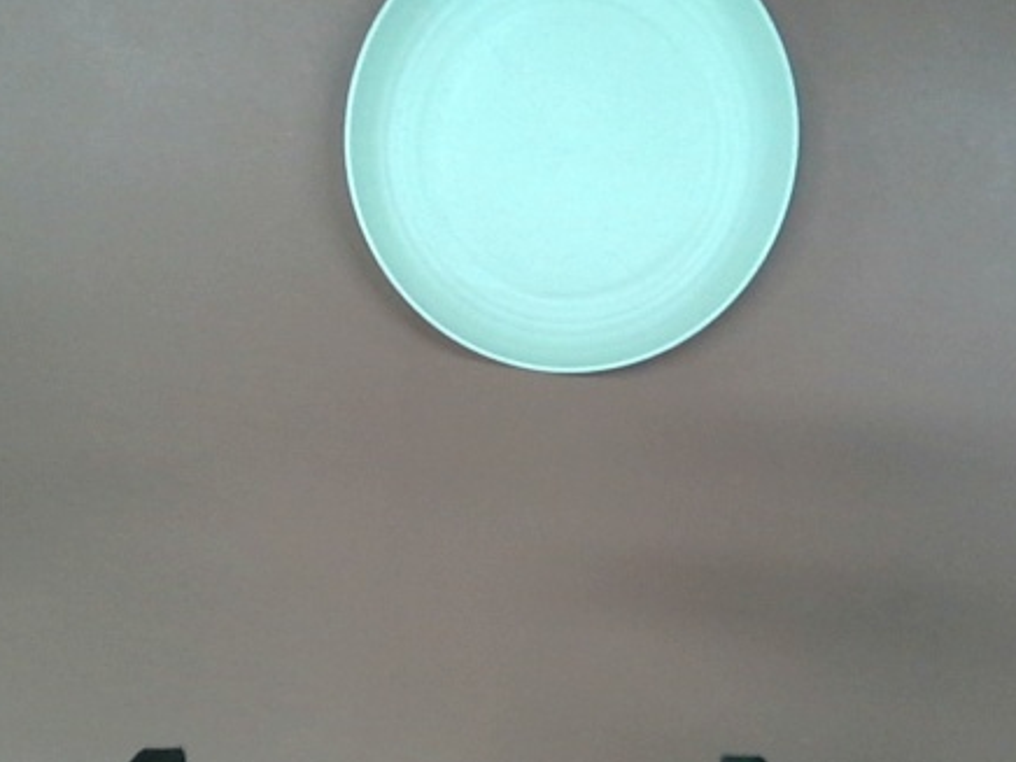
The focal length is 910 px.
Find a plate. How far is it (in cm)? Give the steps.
Location: (574, 115)
Edges: (346, 135), (798, 135)
Apparent span = 798 - 346 = 452 px
Physical span ~ 22.7 cm
Depth = focal length * physical span / apparent span = 910 * 22.7 / 452 = 45.7 cm
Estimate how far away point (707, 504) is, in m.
0.52
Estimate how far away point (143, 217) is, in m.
0.48
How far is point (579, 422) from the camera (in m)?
0.51
